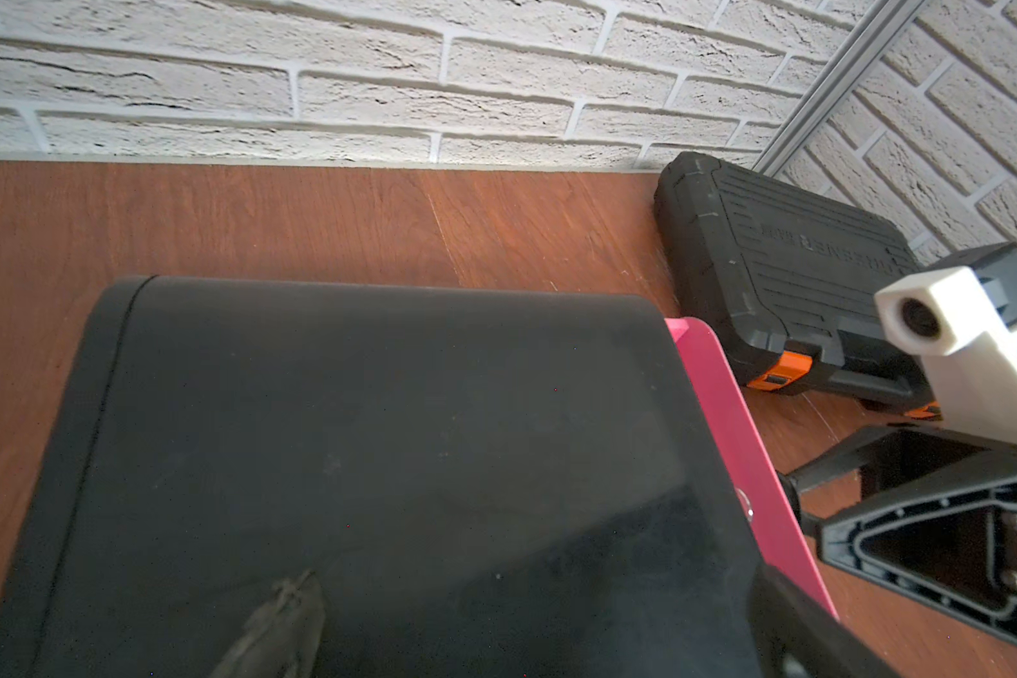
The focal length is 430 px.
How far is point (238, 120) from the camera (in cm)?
38.7
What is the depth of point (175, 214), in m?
0.34
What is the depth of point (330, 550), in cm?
10.2
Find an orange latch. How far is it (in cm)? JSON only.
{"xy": [791, 365], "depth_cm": 40.1}
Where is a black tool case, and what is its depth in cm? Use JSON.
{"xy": [783, 260], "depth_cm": 45.7}
